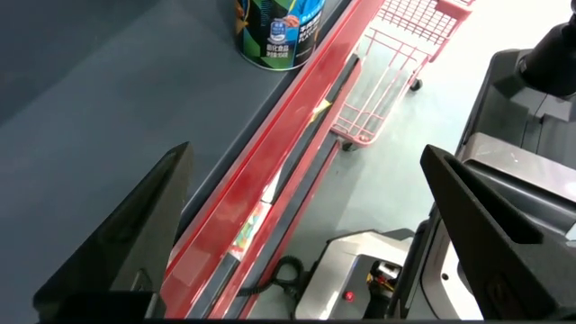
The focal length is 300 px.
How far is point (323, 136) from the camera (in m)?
0.76
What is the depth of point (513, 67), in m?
0.46
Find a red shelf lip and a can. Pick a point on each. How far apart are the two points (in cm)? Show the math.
Red shelf lip: at (204, 242), depth: about 18.9 cm
Can: at (276, 22), depth: about 20.9 cm
Difference in the image plane: about 15.8 cm
Depth difference = 20.9 - 18.9 = 2.0 cm
Straight-line distance = sqrt(difference in the image plane^2 + depth difference^2) = sqrt(15.8^2 + 2.0^2) = 15.9 cm
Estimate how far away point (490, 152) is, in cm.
39.1
